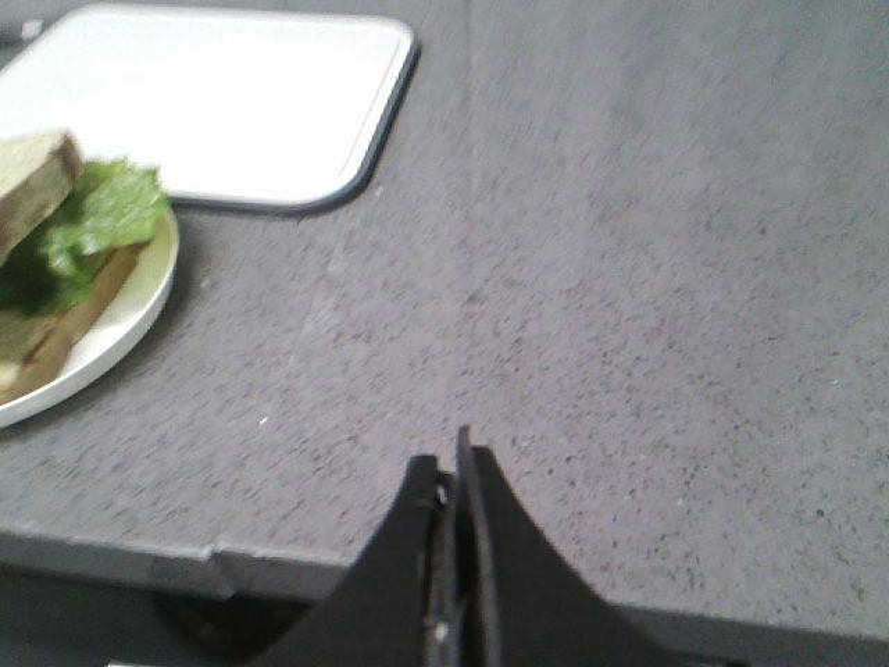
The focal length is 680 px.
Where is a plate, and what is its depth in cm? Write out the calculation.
Position in the image: (128, 318)
Opposite edges: (35, 413), (178, 248)
Size in the image = sqrt((178 - 35)^2 + (413 - 248)^2) = 218 px
Actual size: about 10.3 cm
Depth = focal length * actual size / size in the image = 680 * 10.3 / 218 = 32.1 cm
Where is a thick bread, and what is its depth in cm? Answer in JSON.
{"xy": [42, 166], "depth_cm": 32.6}
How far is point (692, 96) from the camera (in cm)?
48.9
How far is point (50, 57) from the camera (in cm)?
54.3
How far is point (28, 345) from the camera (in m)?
0.313
